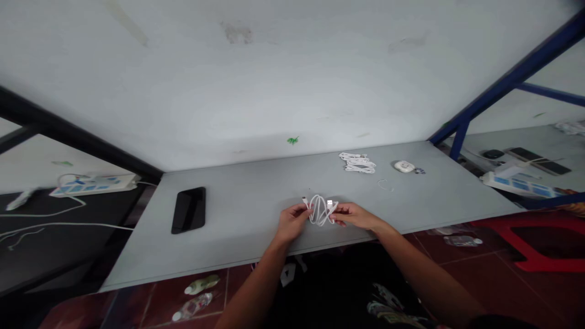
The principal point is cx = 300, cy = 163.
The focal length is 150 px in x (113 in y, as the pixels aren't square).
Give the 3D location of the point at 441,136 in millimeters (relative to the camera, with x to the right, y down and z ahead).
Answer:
(590, -148, 612)

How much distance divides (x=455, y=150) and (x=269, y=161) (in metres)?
0.741

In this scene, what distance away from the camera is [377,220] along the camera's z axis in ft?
1.155

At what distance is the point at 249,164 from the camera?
54.8 centimetres

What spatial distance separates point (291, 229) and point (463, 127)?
0.759m

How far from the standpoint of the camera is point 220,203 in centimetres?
45.7

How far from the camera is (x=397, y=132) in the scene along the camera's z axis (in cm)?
59.1

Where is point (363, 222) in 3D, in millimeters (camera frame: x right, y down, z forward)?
(150, 190, 350)

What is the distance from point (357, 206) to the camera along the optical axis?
1.227ft

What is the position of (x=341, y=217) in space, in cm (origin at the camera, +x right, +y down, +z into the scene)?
(10.1, 17.7, 36.0)

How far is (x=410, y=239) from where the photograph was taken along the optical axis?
1.006 m

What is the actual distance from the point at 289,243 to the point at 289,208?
0.100 meters

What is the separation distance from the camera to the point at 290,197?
1.536ft

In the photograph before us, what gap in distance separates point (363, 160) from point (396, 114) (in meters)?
0.271

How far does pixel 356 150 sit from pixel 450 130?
37.5 cm

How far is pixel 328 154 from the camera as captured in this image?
584 millimetres

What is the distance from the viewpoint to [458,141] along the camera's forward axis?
0.566 m
